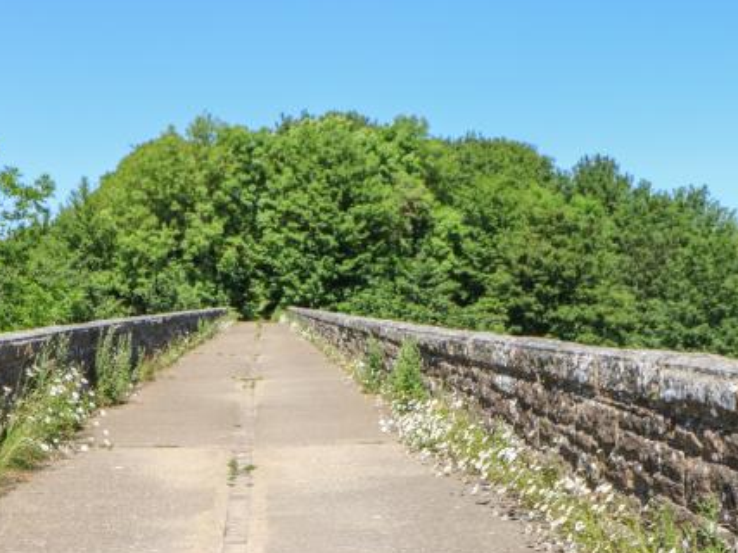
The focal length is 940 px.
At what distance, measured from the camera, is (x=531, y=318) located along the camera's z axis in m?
54.4

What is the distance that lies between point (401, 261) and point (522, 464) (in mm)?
51301

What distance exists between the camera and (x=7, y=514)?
558cm

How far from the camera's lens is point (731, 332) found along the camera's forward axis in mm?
52698

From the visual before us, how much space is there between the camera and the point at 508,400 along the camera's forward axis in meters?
7.12

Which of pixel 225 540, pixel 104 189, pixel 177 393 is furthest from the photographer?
pixel 104 189

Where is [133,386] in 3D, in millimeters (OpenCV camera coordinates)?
(-3184, 1485, 12608)

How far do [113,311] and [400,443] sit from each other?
37.0 m

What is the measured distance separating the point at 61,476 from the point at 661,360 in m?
4.34

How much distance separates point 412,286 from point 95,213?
18.2 meters

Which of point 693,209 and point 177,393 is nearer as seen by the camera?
point 177,393

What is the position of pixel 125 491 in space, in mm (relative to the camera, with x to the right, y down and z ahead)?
(-1661, 1465, 6297)

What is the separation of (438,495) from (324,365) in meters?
10.8

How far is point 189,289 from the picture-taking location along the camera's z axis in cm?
4747

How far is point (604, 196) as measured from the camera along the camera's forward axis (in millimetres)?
73087

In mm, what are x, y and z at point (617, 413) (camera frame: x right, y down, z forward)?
(1360, 753, 5177)

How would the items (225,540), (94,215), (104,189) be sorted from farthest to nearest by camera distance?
1. (104,189)
2. (94,215)
3. (225,540)

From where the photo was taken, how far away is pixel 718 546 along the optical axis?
395cm

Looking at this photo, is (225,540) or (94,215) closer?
(225,540)

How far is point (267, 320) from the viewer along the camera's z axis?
54.1 meters

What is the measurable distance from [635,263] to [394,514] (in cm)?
5801

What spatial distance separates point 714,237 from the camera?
60489mm
